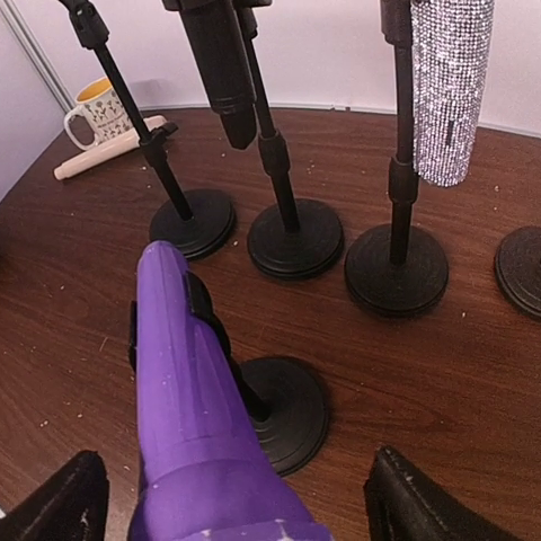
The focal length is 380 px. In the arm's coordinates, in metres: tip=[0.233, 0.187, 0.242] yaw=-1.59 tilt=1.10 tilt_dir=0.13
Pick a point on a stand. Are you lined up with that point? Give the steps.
Stand: pixel (396, 264)
Where the gripper would land if it went straight down: (236, 472)
Error right in the picture ≈ 0.105 m
Error up in the picture ≈ 0.205 m
Picture right, in the arm's axes = (cos(yaw), sin(yaw)) = (cos(-1.59), sin(-1.59)) = (-0.019, -1.000)
Picture up, in the arm's axes = (-sin(yaw), cos(yaw)) = (1.000, -0.019)
Move = error right * picture right + error up * picture up = 0.105 * (-0.019, -1.000) + 0.205 * (1.000, -0.019) = (0.203, -0.109) m
Goal = tip + move = (0.233, 0.187) + (0.203, -0.109) = (0.436, 0.078) m
Length of the move = sqrt(0.203^2 + (-0.109)^2) = 0.230 m
Lined up (within 0.02 m)? 0.230 >= 0.02, so no
